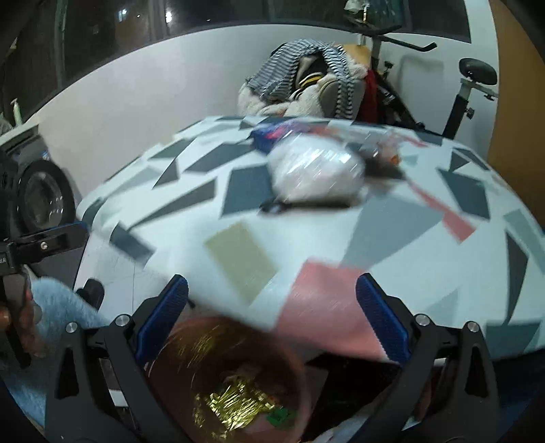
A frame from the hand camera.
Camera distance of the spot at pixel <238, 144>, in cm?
It's 43.4 cm away.

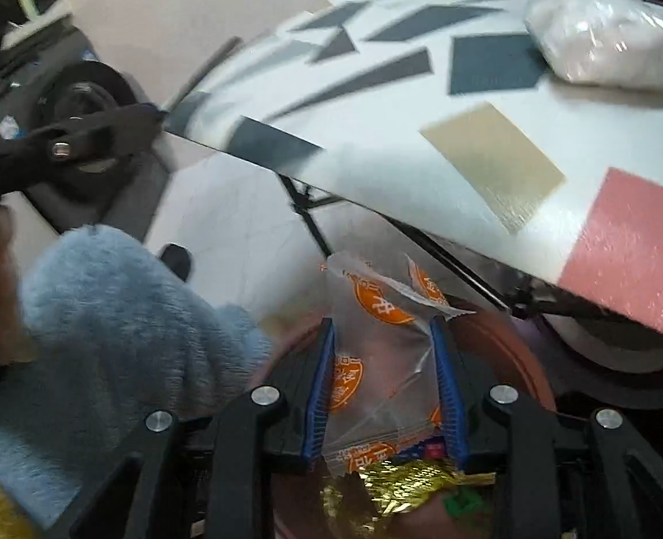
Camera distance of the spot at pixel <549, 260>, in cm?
It's 12.1 cm away.

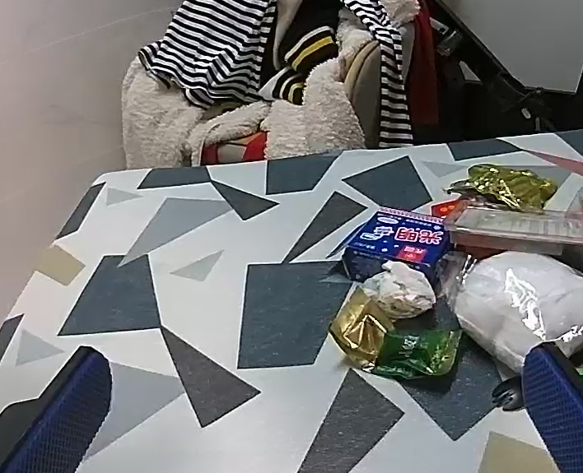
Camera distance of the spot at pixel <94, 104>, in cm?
It's 113.7 cm away.

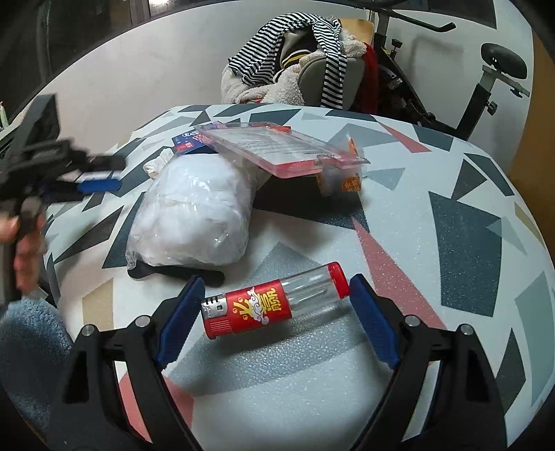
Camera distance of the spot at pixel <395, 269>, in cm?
It's 14.2 cm away.

